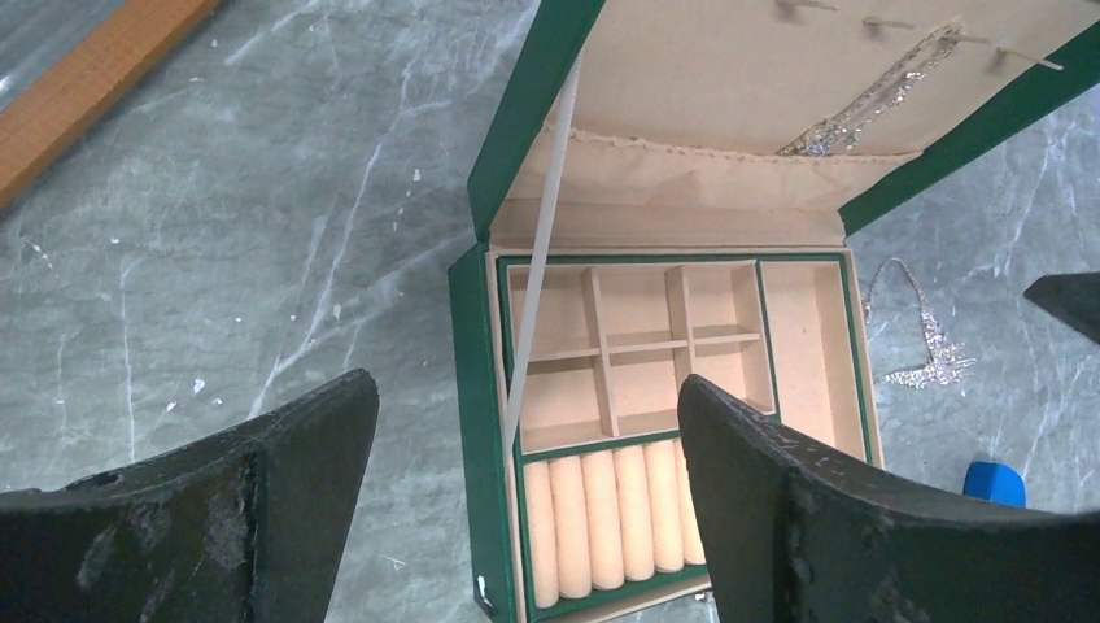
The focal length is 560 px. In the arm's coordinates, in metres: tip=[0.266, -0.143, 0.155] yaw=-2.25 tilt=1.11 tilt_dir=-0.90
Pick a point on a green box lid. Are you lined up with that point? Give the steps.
Green box lid: at (1044, 87)
Going straight down, the gripper lands at: (418, 395)
Offset right in the image ≈ 0.224 m
Offset up in the image ≈ 0.130 m
Image right, in the arm's axes = (cos(yaw), sin(yaw)) = (cos(-2.25), sin(-2.25)) = (-0.628, -0.778)
Image up, in the arm's axes = (-sin(yaw), cos(yaw)) = (0.778, -0.628)
Move = offset right · image right + offset up · image up = 0.224 · (-0.628, -0.778) + 0.130 · (0.778, -0.628) = (-0.040, -0.256) m
New position = tip + move = (0.266, -0.143) + (-0.040, -0.256) = (0.226, -0.399) m
Length of the move = √((-0.040)² + (-0.256)²) = 0.259 m
Lined up (within 0.02 m)? 0.259 ≥ 0.02, so no
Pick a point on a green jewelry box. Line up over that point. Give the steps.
Green jewelry box: at (673, 191)
Going straight down, the gripper lands at: (418, 395)
Offset right in the image ≈ 0.095 m
Offset up in the image ≈ 0.094 m
Image right, in the arm's axes = (cos(yaw), sin(yaw)) = (cos(-2.25), sin(-2.25)) = (-0.628, -0.778)
Image up, in the arm's axes = (-sin(yaw), cos(yaw)) = (0.778, -0.628)
Move = offset right · image right + offset up · image up = 0.095 · (-0.628, -0.778) + 0.094 · (0.778, -0.628) = (0.013, -0.133) m
New position = tip + move = (0.266, -0.143) + (0.013, -0.133) = (0.279, -0.276) m
Length of the move = √(0.013² + (-0.133)²) = 0.134 m
Lined up already (within 0.02 m)? 0.134 ≥ 0.02, so no
